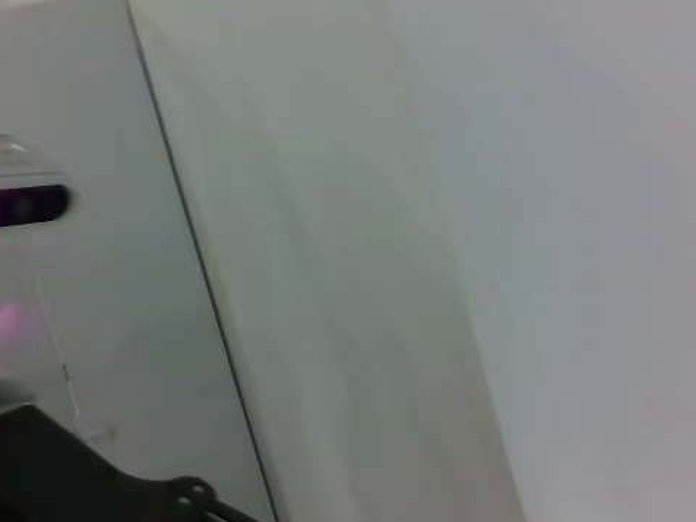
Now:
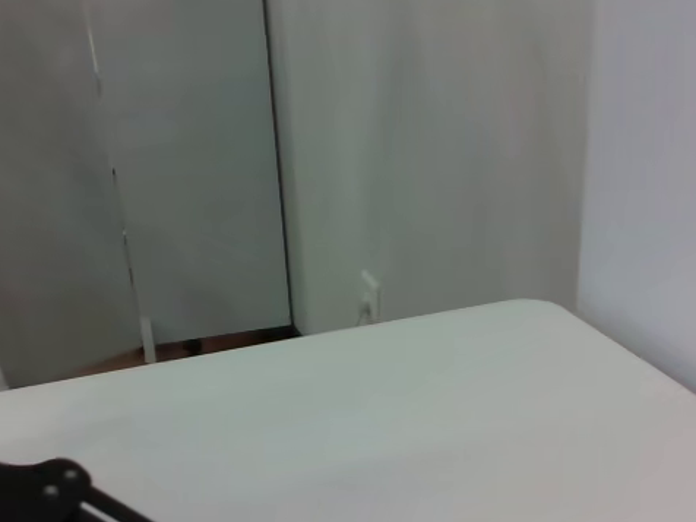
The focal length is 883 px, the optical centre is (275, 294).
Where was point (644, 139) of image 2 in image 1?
[532, 396]
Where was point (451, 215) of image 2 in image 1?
[428, 501]
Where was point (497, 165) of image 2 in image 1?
[452, 446]
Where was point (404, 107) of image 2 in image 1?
[363, 413]
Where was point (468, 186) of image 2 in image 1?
[434, 470]
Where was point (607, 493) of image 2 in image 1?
out of view
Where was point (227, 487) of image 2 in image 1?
out of view
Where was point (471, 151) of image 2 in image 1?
[427, 438]
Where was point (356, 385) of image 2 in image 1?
out of view
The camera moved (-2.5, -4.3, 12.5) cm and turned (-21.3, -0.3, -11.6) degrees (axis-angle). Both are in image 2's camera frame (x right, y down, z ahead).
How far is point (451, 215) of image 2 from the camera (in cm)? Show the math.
Same point in image 1: (428, 501)
Lens distortion: small
Without the rotation = (428, 501) rotated by (21.3, 0.3, 11.6) degrees = (418, 197)
Shift in x = 418 − 451 = -33 px
Pixels from centre = 418 − 275 = 143 px
Depth = (focal length × move right − pixels from centre × move ahead) / shift = (883 × (-2.5) − 143 × 12.5) / (-33) = (-2207.5 − 1787.5) / (-33) = -3995 / (-33) = 121.1 cm
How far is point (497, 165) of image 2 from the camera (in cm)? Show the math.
Same point in image 1: (452, 446)
Lens distortion: small
Without the rotation = (452, 446) rotated by (21.3, 0.3, 11.6) degrees = (456, 150)
Shift in x = 456 − 497 = -41 px
Pixels from centre = 456 − 275 = 181 px
Depth = (focal length × move right − pixels from centre × move ahead) / shift = (883 × (-2.5) − 181 × 12.5) / (-41) = (-2207.5 − 2262.5) / (-41) = -4470 / (-41) = 109.0 cm
